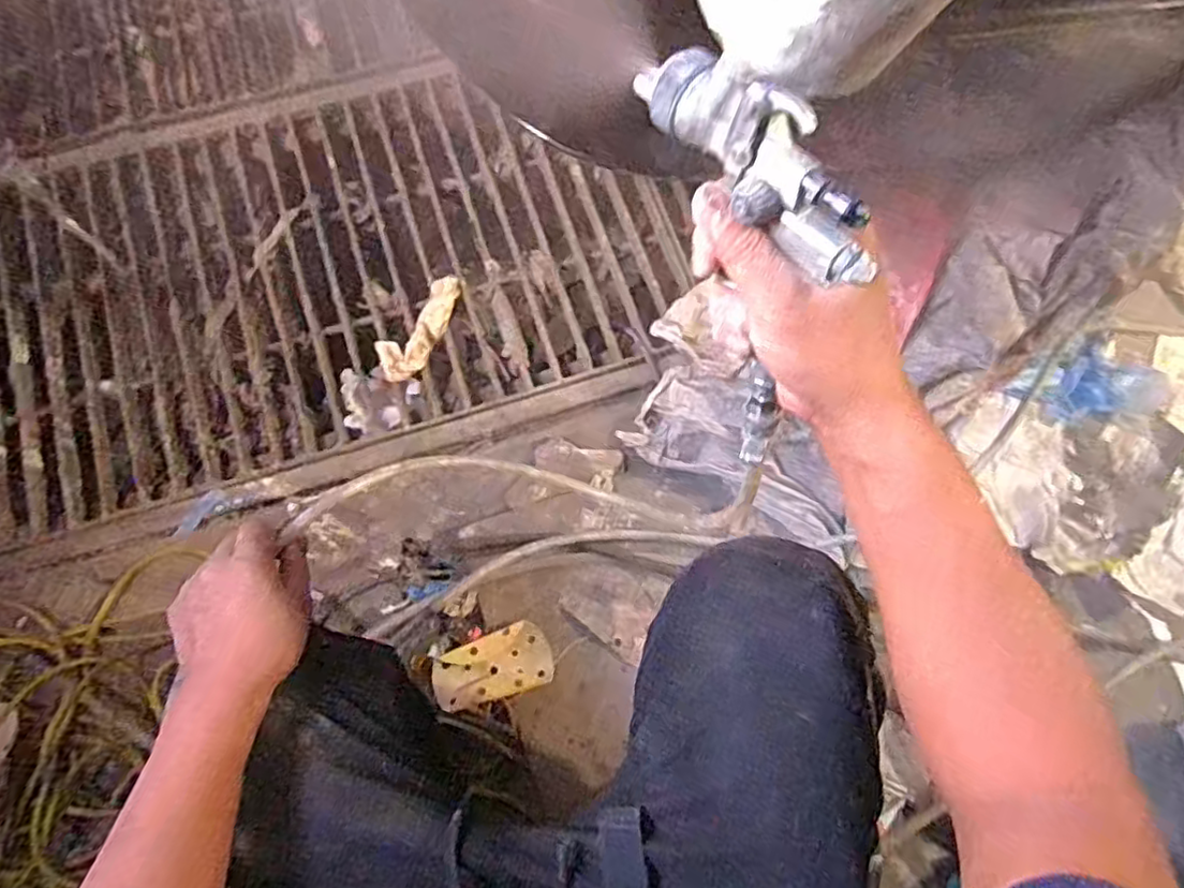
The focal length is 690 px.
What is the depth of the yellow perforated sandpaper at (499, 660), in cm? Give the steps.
Edges: (432, 693), (550, 645)
True size ≈ 15.6 cm
Apparent size = √((550 - 432)² + (693 - 645)²) = 127 px
Depth = focal length · true size / apparent size = 690 · 15.6 / 127 = 84.8 cm
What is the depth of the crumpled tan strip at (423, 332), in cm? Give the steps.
Edges: (462, 287), (382, 372)
True size ≈ 15.7 cm
Apparent size = √((462 - 382)² + (372 - 287)²) = 117 px
Depth = focal length · true size / apparent size = 690 · 15.7 / 117 = 92.6 cm
